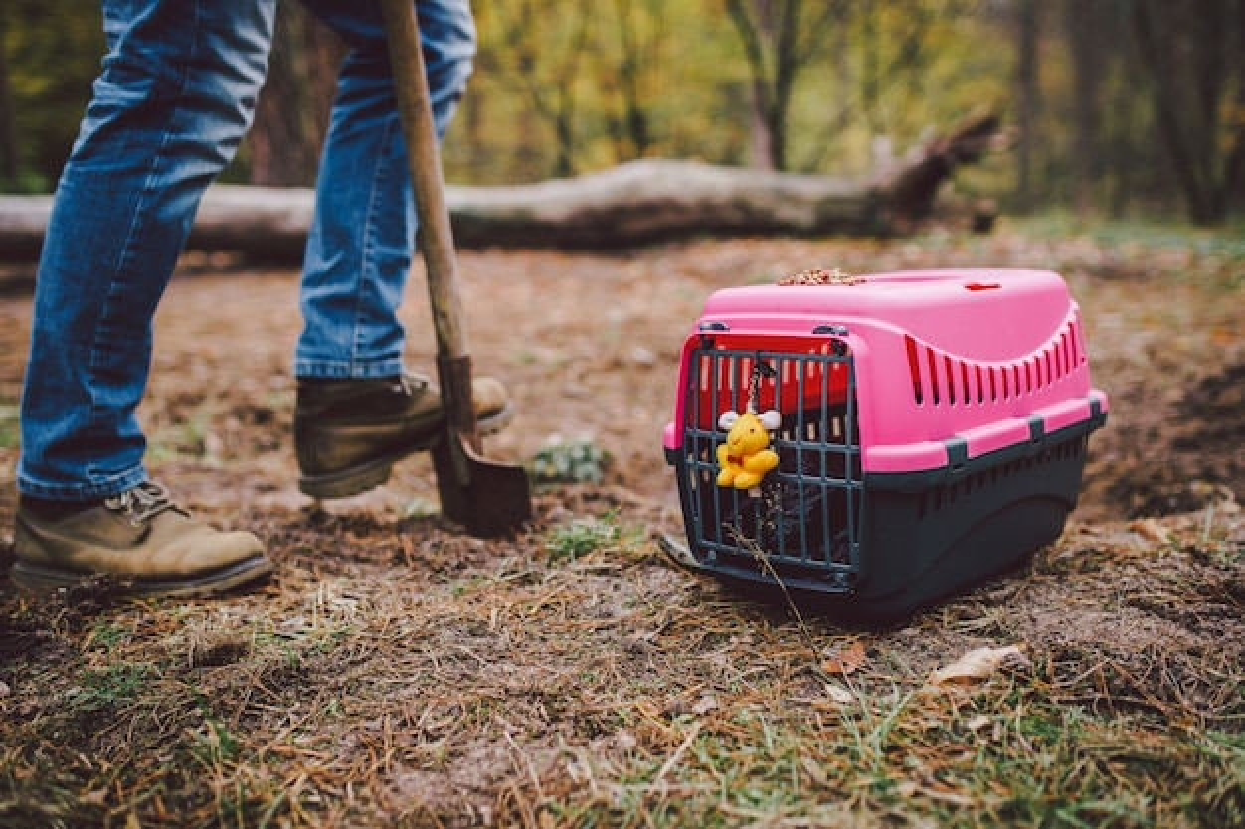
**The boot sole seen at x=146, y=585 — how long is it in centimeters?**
27.3

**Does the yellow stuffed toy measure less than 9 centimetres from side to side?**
Yes.

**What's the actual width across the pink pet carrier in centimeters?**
32.0

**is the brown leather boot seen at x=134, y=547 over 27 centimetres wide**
No.

